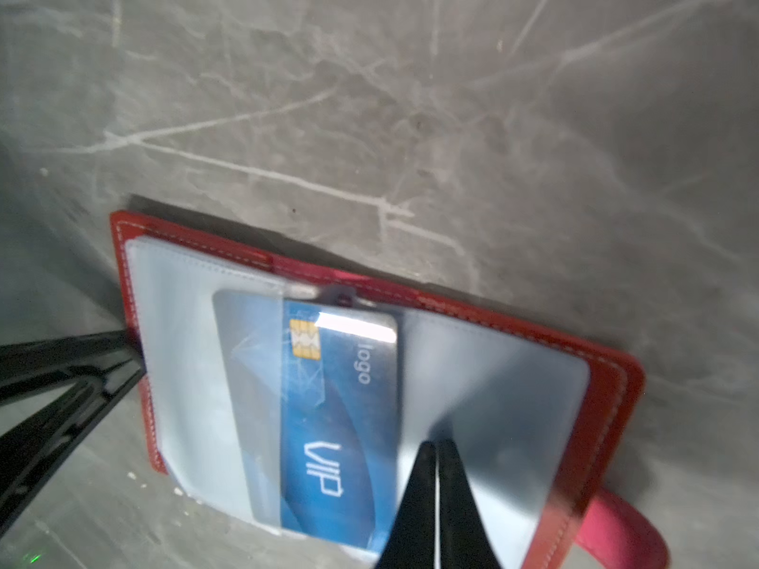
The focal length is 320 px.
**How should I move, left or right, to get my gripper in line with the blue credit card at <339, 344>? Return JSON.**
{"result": "left"}

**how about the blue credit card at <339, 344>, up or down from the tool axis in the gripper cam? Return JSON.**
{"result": "up"}

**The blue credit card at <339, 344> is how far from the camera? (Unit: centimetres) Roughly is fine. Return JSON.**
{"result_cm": 9}

